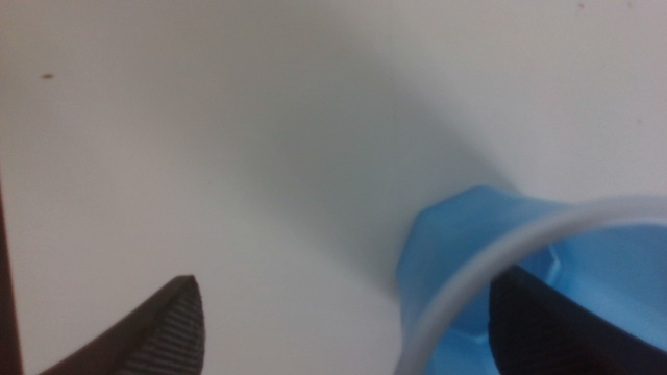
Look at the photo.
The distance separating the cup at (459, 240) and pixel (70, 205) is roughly 0.116 m.
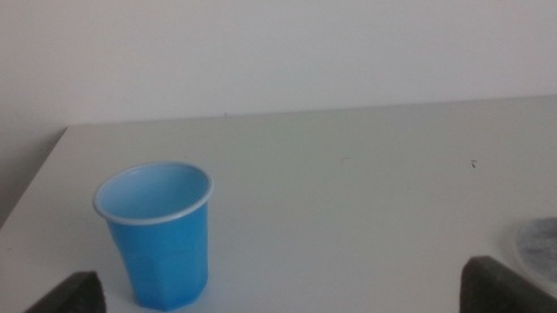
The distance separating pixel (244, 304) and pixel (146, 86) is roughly 0.330 m.
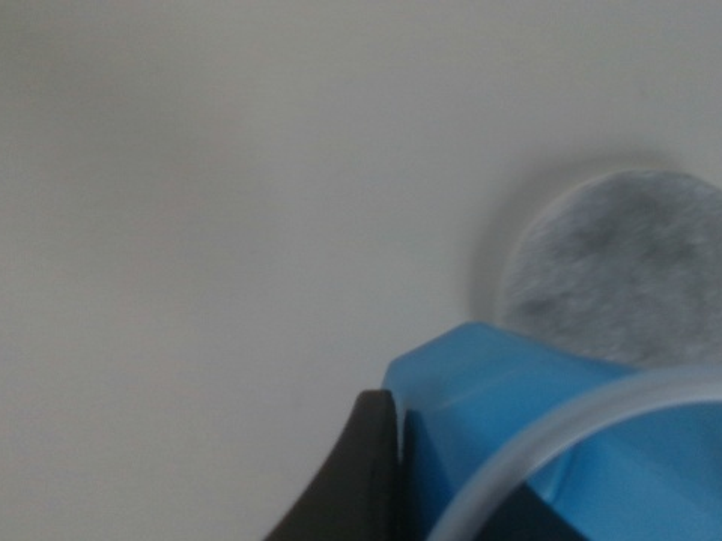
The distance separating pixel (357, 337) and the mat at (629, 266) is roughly 0.087 m.
